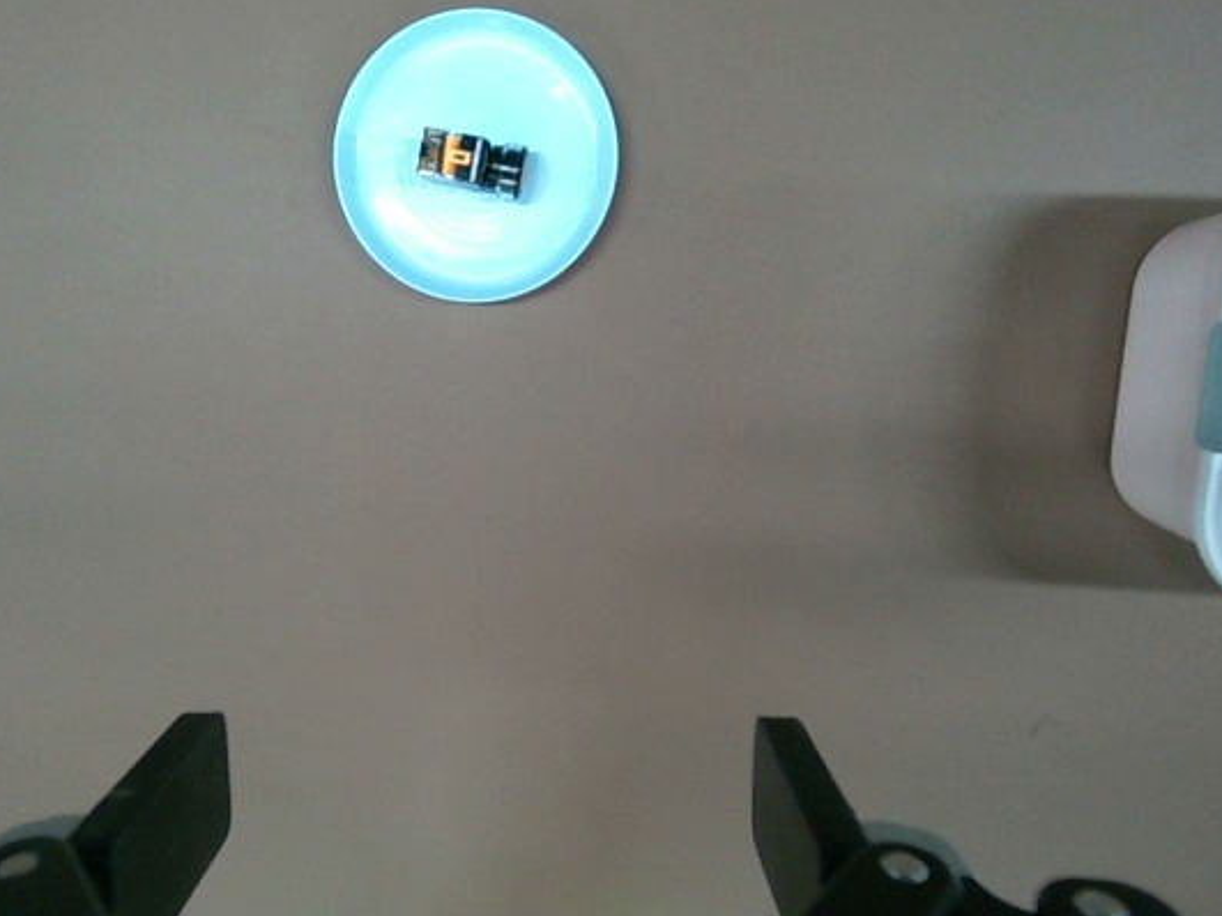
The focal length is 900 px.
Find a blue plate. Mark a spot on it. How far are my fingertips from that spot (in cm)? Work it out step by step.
Where the fingertips would meet: pixel (492, 766), depth ≈ 16.4 cm
Blue plate: pixel (477, 72), depth ≈ 57.7 cm
Forward = object depth − fingertip depth = 57.7 − 16.4 = 41.3 cm
Right of the fingertips ≈ -3.5 cm
Down from the fingertips ≈ -29.3 cm
Distance = √(forward² + right² + down²) = √(41.3² + (-3.5)² + (-29.3)²) = 50.8 cm
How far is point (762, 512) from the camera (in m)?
0.611
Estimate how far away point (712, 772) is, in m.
0.639
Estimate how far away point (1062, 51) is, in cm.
55.7
